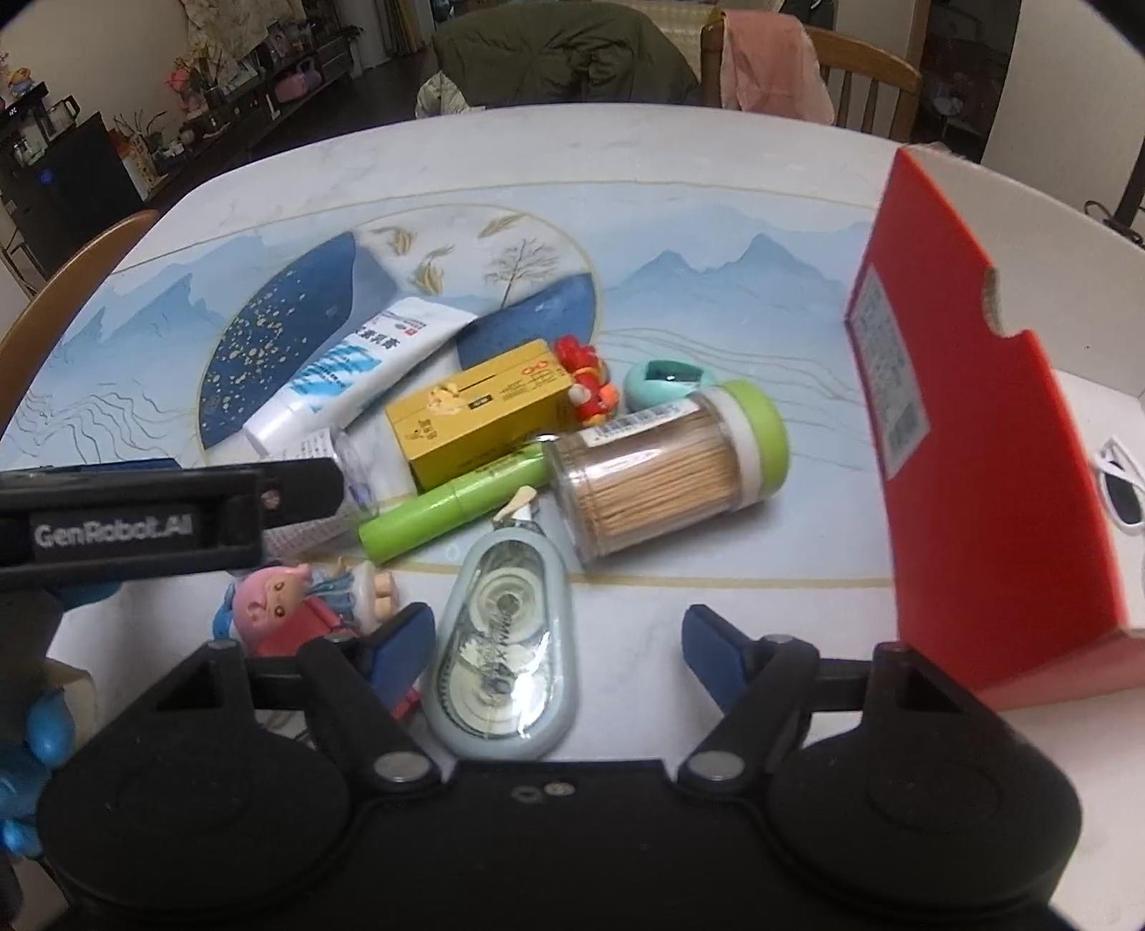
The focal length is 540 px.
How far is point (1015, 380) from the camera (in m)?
0.109
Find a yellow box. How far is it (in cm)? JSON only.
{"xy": [487, 416], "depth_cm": 20.0}
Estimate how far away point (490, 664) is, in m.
0.170
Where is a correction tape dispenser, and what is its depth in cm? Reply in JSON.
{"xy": [505, 645], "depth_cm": 17.3}
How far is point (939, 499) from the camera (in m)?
0.154
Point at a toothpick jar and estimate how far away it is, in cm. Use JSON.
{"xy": [666, 473], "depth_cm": 17.4}
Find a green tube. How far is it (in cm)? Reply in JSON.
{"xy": [451, 509], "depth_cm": 20.1}
